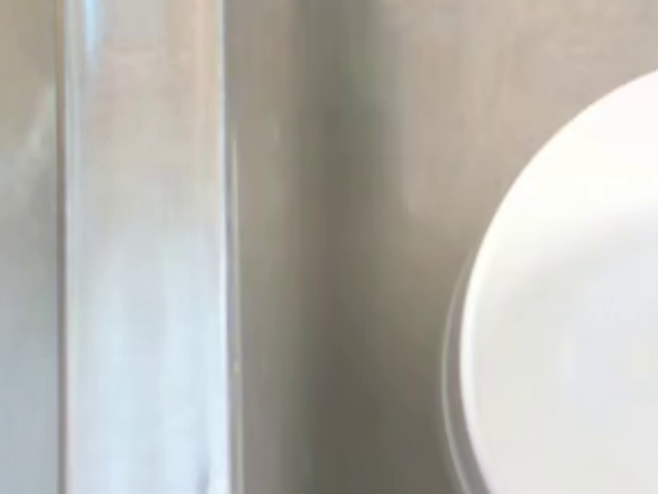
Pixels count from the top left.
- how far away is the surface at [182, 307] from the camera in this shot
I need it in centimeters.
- 23.1cm
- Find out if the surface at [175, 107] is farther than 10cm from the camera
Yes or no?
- Yes
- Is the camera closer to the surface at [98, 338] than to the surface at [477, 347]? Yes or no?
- Yes
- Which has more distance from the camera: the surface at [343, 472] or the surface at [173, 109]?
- The surface at [343, 472]
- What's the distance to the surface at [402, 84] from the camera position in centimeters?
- 42.7cm
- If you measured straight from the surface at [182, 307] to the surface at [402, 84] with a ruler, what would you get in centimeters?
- 21.1cm
